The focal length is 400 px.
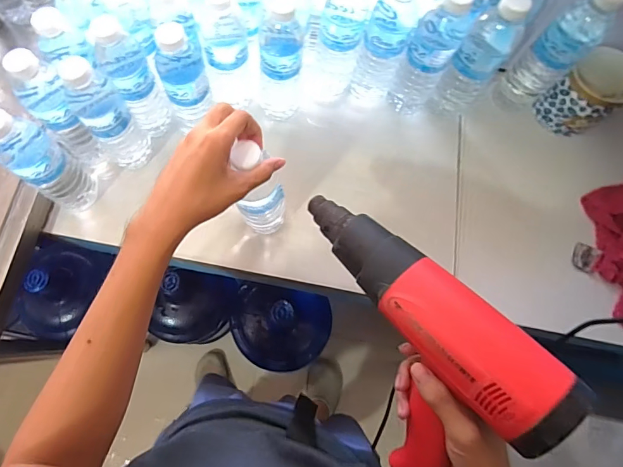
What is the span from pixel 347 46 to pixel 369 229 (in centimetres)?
28.4

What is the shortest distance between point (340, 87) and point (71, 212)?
45.7 centimetres

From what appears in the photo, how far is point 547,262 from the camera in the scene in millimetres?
619

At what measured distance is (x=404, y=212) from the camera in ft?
1.981

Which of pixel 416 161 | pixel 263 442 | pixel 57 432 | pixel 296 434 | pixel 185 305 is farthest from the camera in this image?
pixel 185 305

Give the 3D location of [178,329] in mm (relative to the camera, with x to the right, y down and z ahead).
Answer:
(-334, 235, 985)

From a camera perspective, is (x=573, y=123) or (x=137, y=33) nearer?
(x=137, y=33)

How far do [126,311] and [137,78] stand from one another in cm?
30.1

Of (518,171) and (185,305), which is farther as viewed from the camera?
(185,305)

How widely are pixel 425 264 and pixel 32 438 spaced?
13.65 inches

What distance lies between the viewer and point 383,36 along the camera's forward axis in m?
0.511

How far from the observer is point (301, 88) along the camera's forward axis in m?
0.637

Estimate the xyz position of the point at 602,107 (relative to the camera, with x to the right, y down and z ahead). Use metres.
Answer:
(0.383, -0.171, 0.581)

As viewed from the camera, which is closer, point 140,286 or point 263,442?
point 140,286

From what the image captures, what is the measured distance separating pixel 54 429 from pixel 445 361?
0.308 metres

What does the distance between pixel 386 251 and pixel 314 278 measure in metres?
0.187

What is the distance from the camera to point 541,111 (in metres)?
0.641

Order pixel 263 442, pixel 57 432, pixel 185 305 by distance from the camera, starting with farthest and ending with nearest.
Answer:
pixel 185 305 > pixel 263 442 > pixel 57 432

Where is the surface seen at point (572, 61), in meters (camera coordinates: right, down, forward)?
(0.326, -0.221, 0.540)

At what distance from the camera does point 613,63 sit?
586 millimetres

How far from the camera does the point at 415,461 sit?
0.404m

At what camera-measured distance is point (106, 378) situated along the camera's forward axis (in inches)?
12.76

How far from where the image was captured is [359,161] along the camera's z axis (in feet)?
2.003
